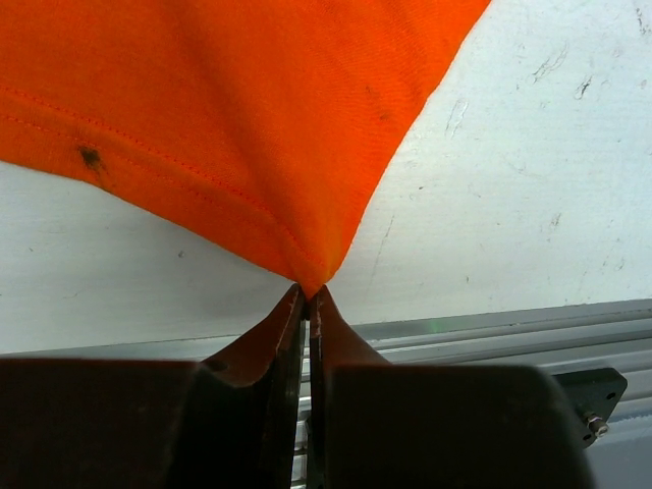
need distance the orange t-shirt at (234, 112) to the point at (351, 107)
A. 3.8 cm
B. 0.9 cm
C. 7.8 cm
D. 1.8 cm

A.

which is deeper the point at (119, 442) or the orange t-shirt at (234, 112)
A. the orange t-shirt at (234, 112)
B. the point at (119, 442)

A.

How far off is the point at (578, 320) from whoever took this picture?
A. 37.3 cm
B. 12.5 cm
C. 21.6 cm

C.

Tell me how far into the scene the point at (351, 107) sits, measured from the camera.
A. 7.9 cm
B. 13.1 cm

B.

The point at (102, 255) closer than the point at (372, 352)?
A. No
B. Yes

A.

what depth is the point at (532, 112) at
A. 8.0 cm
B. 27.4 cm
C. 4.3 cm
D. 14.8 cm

D.

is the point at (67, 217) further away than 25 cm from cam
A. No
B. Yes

A.

